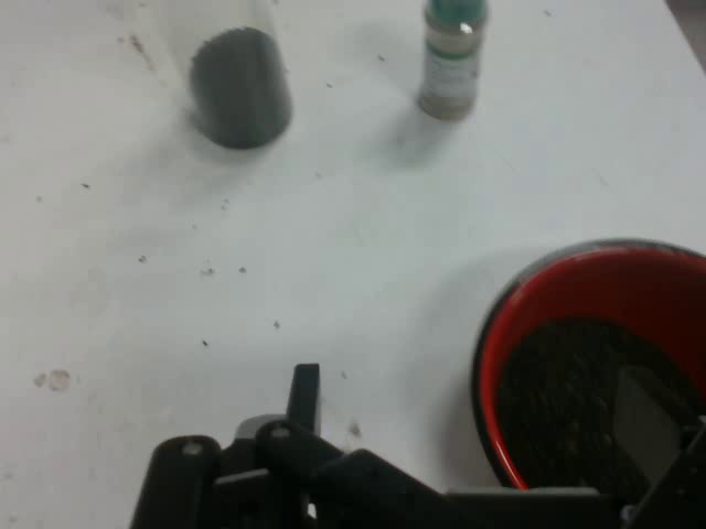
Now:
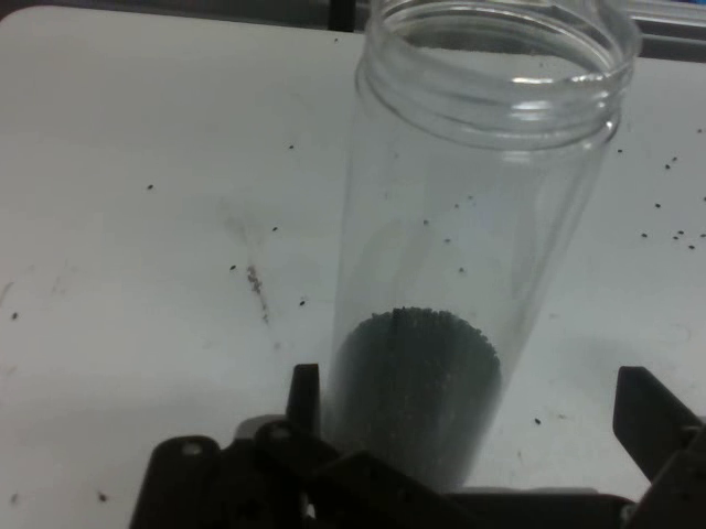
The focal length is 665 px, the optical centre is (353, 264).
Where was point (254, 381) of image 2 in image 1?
[152, 107]
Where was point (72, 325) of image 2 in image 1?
[30, 103]
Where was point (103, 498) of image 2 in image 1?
[85, 187]
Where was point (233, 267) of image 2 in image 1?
[118, 39]
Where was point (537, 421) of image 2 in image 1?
[328, 85]
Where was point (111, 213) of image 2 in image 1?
[26, 23]
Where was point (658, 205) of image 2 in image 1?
out of view
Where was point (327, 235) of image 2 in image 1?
out of view
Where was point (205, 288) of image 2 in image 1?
[105, 57]
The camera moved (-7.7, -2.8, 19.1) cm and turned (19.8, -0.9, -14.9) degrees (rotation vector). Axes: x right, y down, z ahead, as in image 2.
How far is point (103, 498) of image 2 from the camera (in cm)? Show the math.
Match in image 1: (85, 187)
Lens distortion: small
Without the rotation = (85, 187) rotated by (-19.8, 0.9, 14.9) degrees = (95, 351)
Disparity in y = 351 - 498 = -147 px
Pixels from centre = 351 - 264 = 87 px
Depth = (focal length * move down - pixels from centre * move ahead) / disparity = (665 * (-2.8) - 87 * 19.1) / (-147) = (-1862 - 1661.7) / (-147) = -3523.7 / (-147) = 24.0 cm
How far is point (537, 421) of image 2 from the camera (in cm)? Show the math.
Match in image 1: (328, 85)
Lens distortion: small
Without the rotation = (328, 85) rotated by (-19.8, 0.9, 14.9) degrees = (355, 318)
Disparity in x = 355 - 537 = -182 px
Pixels from centre = 355 - 353 = 2 px
Depth = (focal length * move right - pixels from centre * move ahead) / disparity = (665 * (-7.7) - 2 * 19.1) / (-182) = (-5120.5 - 38.2) / (-182) = -5158.7 / (-182) = 28.3 cm
